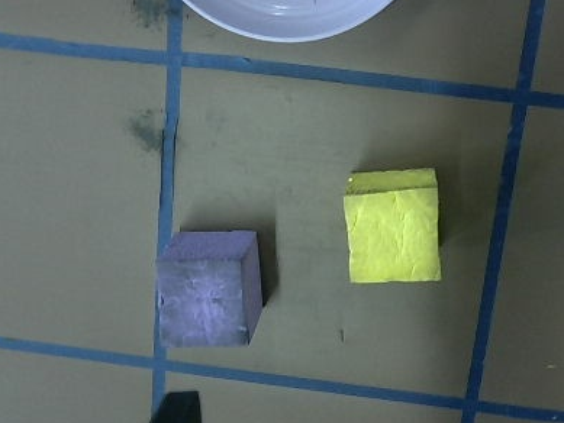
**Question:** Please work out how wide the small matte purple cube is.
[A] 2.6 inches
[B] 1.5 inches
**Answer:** A

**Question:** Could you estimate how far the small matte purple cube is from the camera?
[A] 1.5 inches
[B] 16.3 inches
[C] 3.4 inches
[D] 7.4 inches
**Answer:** B

